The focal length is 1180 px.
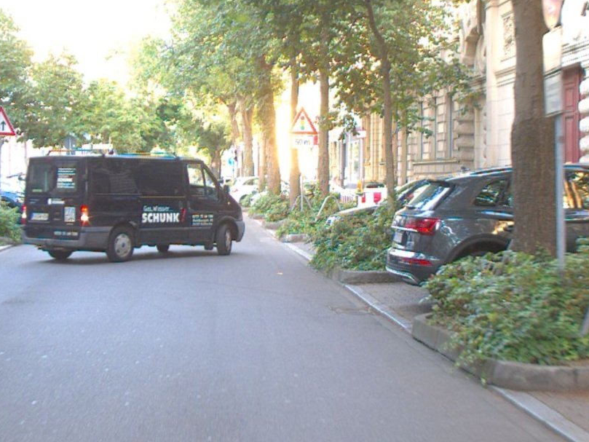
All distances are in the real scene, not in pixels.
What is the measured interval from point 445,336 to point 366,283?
6.61m

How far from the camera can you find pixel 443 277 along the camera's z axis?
11.7 meters

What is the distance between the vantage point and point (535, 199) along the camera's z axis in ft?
37.2

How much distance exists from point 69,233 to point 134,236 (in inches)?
52.5

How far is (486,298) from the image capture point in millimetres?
11084

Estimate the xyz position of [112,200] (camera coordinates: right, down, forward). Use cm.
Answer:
(-340, -37, 2173)

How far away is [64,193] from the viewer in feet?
72.6

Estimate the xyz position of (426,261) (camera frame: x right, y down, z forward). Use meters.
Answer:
(1.50, 0.43, 13.65)

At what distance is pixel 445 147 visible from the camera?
41092 millimetres

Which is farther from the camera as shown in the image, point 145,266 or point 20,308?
point 145,266

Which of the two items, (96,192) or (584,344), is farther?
(96,192)

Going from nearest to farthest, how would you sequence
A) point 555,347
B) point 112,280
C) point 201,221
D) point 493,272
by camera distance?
point 555,347, point 493,272, point 112,280, point 201,221

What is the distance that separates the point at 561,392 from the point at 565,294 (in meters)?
1.27

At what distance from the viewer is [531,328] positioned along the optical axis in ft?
31.2

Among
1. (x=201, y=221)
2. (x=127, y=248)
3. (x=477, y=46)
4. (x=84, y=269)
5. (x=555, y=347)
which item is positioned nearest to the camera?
(x=555, y=347)

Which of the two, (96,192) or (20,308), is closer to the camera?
(20,308)

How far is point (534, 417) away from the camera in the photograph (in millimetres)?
8199

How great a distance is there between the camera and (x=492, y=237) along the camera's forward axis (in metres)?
13.6

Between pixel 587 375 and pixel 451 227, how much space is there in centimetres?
489

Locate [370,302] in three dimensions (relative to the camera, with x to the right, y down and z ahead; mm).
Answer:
(998, 1035, 15791)

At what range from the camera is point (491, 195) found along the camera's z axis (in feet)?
45.7

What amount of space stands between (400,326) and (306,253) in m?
11.6

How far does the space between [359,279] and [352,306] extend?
2487 millimetres
